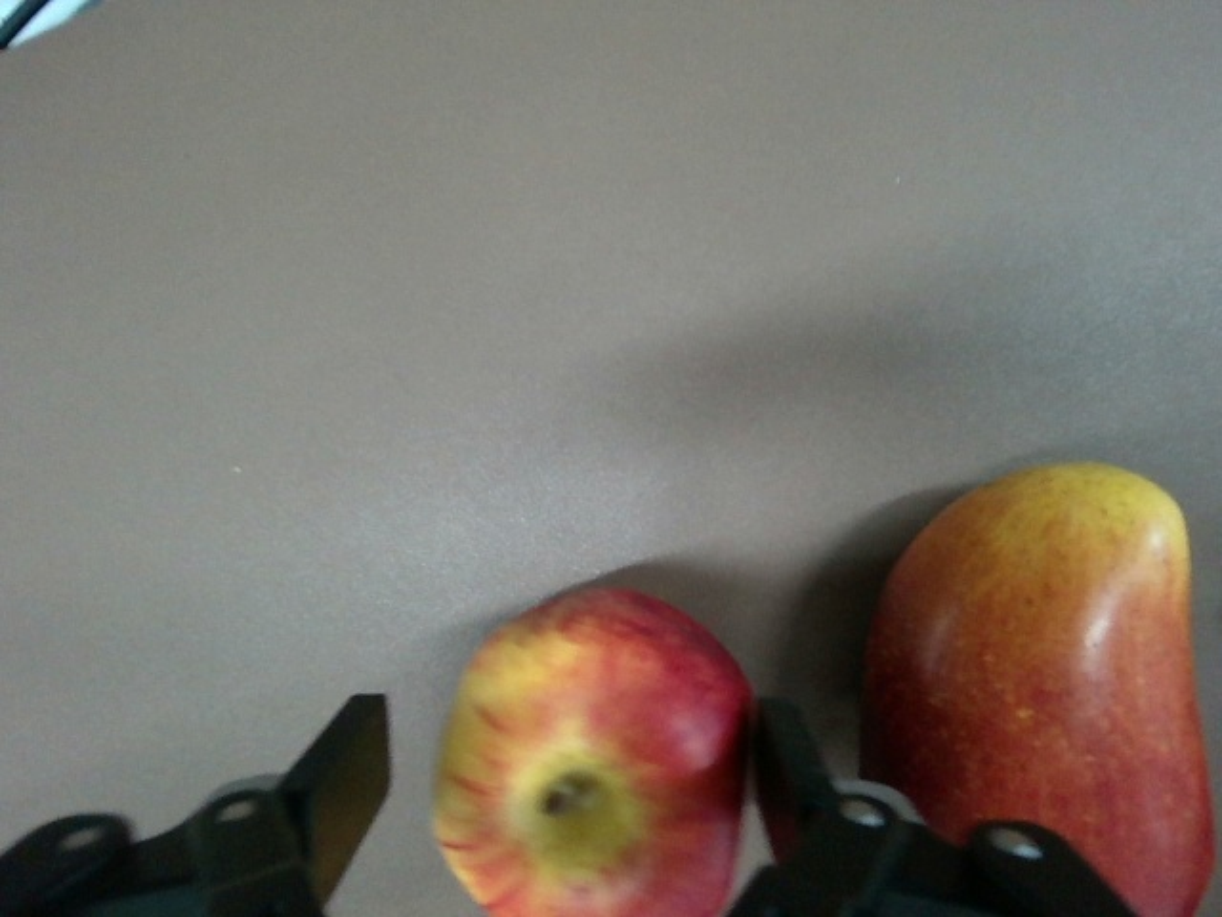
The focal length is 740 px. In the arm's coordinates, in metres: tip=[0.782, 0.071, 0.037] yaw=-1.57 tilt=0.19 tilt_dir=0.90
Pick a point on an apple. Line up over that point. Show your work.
Apple: at (592, 782)
Where the gripper would land: (570, 746)
Offset right in the image ≈ 0.009 m
Offset up in the image ≈ 0.001 m
Image right, in the arm's axes = (cos(yaw), sin(yaw)) = (cos(-1.57), sin(-1.57)) = (0.001, -1.000)
Image up, in the arm's axes = (-sin(yaw), cos(yaw)) = (1.000, 0.001)
Move = offset right × image right + offset up × image up = 0.009 × (0.001, -1.000) + 0.001 × (1.000, 0.001) = (0.001, -0.009) m
Target = tip + move = (0.782, 0.071) + (0.001, -0.009) = (0.783, 0.062) m
Distance to move = √(0.001² + (-0.009)²) = 0.009 m
Lined up before the move (within 0.02 m)? 0.009 < 0.02, so yes
